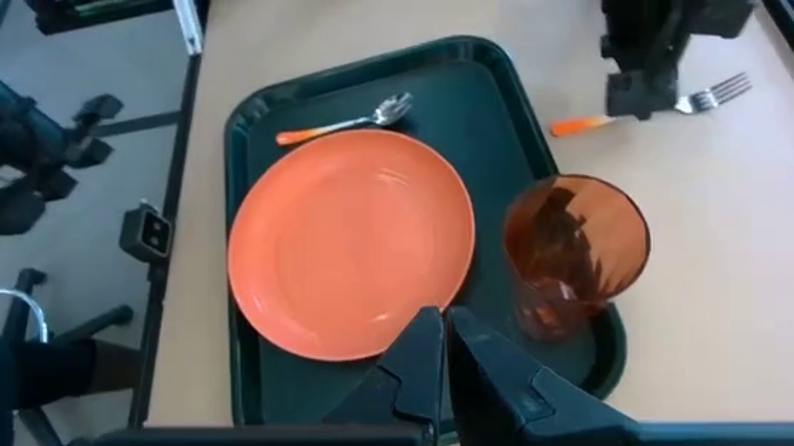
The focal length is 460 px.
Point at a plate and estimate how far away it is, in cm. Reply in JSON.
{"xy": [351, 248], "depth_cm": 48.3}
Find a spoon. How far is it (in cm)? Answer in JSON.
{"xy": [392, 107], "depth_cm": 56.0}
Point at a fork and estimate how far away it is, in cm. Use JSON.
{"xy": [693, 104], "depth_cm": 50.1}
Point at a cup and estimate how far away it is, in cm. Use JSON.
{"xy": [576, 237], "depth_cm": 37.6}
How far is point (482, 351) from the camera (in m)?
0.080
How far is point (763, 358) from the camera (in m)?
0.389
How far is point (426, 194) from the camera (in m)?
0.490
